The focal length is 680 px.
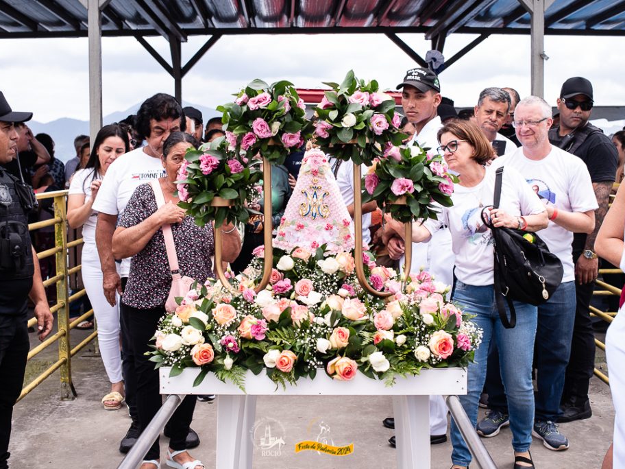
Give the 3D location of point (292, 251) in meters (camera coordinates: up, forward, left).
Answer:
(-0.08, 2.91, 0.09)

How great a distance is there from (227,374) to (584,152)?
10.6 ft

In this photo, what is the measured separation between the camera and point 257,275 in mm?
2922

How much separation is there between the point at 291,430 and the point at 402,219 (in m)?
1.97

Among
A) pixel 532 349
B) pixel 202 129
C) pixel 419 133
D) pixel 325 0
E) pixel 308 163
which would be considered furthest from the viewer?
pixel 325 0

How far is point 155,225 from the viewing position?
3373 mm

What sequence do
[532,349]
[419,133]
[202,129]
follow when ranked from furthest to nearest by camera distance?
[202,129], [419,133], [532,349]

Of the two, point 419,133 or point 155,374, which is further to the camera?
point 419,133

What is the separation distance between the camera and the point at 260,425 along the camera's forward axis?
284 centimetres

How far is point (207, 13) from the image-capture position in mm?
10592

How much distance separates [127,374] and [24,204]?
129cm

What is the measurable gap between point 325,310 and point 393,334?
10.9 inches

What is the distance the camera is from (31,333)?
7024 millimetres

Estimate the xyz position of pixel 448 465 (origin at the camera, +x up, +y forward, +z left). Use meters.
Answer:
(-1.30, 3.84, -0.77)

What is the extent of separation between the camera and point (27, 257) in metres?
3.13

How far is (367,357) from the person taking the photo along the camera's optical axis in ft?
7.82

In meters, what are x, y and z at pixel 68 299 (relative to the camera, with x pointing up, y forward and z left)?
(-0.52, 5.36, 1.94)

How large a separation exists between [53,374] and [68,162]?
11.1 feet

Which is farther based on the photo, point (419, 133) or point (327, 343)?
point (419, 133)

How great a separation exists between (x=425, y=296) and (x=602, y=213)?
248 cm

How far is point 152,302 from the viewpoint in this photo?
11.4 feet

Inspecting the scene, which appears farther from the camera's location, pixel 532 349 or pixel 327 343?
pixel 532 349

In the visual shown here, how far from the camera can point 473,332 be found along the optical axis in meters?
2.57
